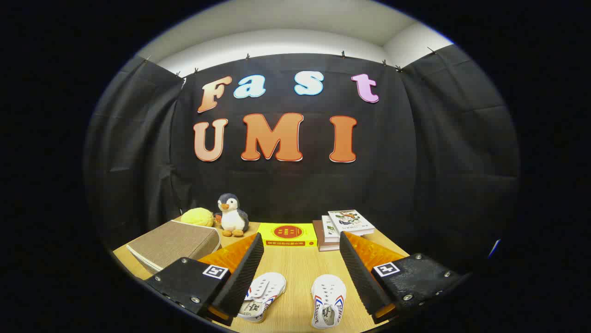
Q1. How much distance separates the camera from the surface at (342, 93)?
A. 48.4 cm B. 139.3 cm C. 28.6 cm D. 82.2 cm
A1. D.

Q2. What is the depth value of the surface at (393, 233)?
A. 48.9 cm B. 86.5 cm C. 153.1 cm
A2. B.

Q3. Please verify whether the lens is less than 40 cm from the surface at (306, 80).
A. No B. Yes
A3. A.

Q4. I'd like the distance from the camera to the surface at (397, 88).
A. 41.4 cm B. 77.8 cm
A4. B.

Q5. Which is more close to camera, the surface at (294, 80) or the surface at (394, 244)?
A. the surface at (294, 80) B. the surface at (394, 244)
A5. B.

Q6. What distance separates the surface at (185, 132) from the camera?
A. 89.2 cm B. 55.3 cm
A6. A.

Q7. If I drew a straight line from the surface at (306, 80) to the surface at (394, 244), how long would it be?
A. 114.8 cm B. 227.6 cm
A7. A.

